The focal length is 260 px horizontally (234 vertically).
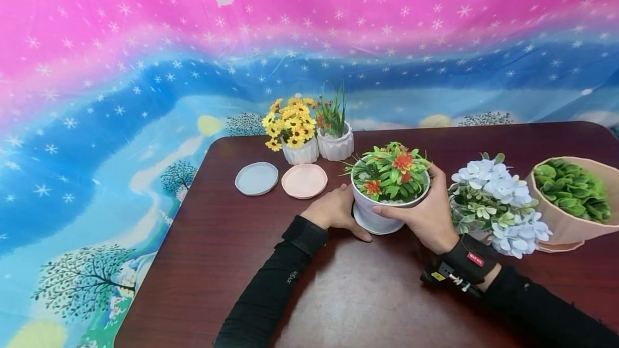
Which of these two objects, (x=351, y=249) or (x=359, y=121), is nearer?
(x=351, y=249)

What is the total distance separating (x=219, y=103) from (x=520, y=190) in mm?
646

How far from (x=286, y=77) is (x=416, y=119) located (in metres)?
0.353

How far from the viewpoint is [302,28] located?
20.14 inches

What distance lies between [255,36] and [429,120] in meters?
0.473

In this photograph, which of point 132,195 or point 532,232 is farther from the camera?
point 132,195

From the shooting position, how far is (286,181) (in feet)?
2.021

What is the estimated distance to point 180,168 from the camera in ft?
2.132

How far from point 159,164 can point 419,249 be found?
58.5 centimetres

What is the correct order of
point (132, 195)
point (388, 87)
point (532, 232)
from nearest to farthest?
point (532, 232), point (132, 195), point (388, 87)

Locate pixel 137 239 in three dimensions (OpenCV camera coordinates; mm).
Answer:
(-327, 138, 487)

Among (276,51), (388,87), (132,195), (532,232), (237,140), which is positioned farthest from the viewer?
(237,140)

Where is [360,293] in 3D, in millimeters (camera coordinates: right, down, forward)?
(87, 231, 443)

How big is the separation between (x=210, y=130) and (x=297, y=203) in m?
0.360

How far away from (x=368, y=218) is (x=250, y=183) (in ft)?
0.953

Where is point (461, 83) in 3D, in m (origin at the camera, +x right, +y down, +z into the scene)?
(0.346, -0.229, 0.586)

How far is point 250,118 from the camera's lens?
708 mm

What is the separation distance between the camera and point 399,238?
0.492m

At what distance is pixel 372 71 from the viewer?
556 millimetres

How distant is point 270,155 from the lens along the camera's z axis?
753 millimetres

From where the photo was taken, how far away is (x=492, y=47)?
49.4 centimetres

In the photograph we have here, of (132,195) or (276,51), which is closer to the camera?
(132,195)

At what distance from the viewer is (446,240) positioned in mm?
358
